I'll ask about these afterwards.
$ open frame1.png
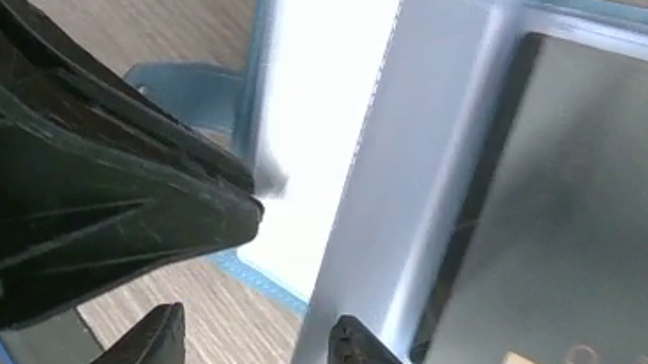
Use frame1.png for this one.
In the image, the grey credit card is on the right.
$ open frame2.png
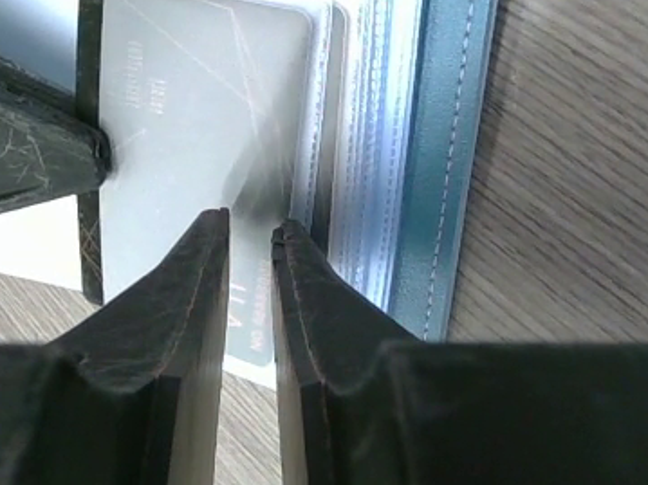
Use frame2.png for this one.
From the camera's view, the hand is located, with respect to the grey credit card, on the right.
